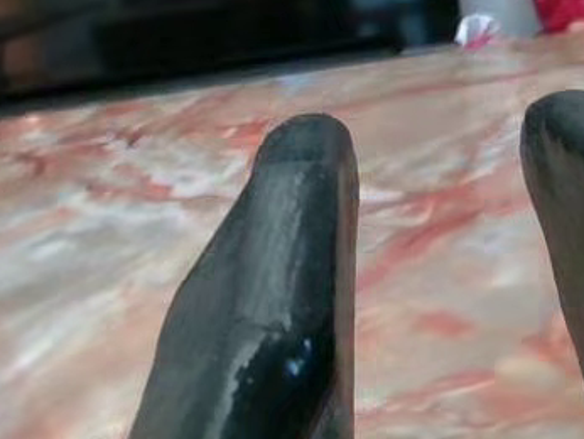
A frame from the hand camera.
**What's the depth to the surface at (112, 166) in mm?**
622

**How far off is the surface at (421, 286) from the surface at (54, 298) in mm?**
212

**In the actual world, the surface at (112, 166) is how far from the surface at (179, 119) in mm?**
124

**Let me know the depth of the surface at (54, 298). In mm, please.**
416

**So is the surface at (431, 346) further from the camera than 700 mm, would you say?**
no

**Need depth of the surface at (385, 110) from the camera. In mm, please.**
632

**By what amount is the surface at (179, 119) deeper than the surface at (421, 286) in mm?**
376

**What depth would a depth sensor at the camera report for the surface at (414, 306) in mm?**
333

